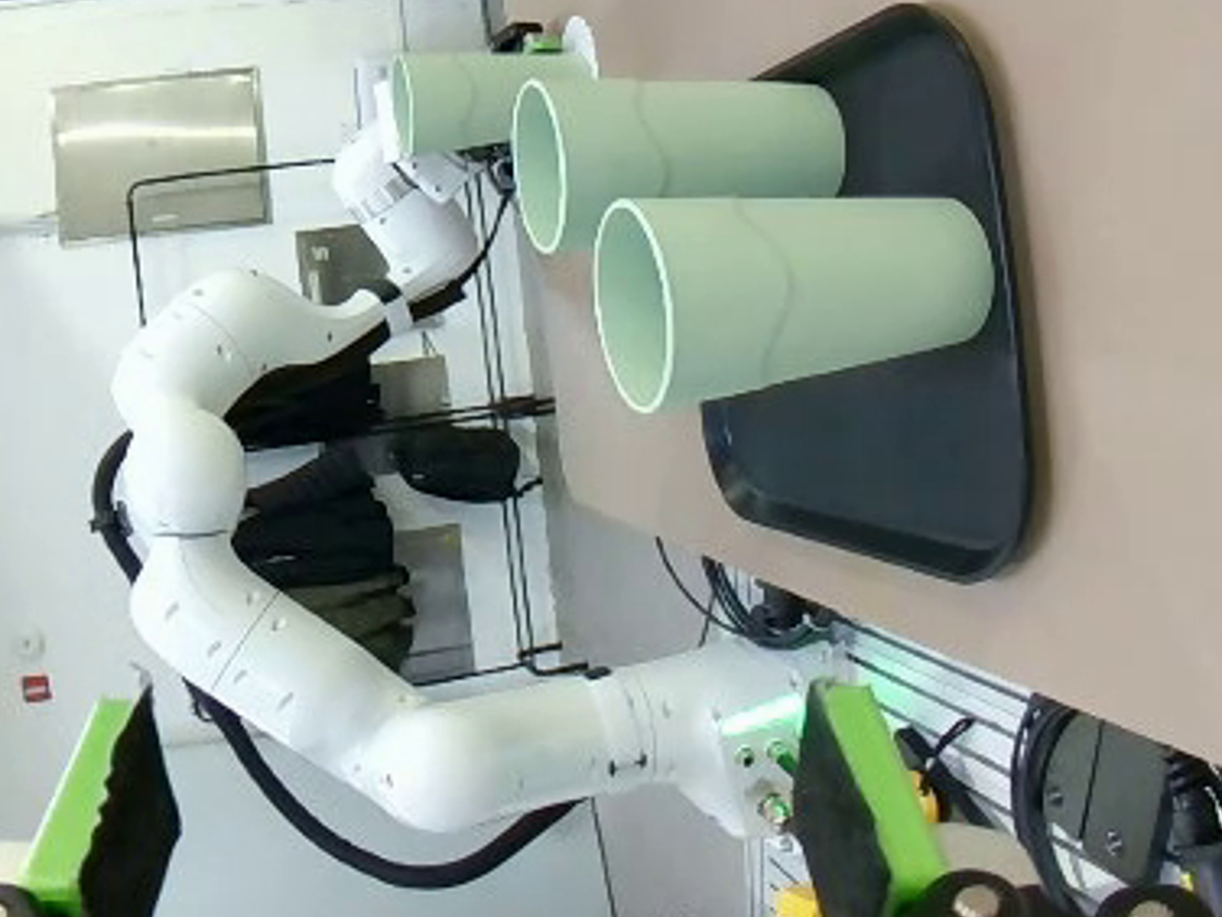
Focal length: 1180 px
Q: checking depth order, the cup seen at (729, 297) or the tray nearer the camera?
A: cup
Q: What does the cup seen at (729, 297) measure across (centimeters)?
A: 7.2
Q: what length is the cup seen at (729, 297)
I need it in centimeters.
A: 17.2
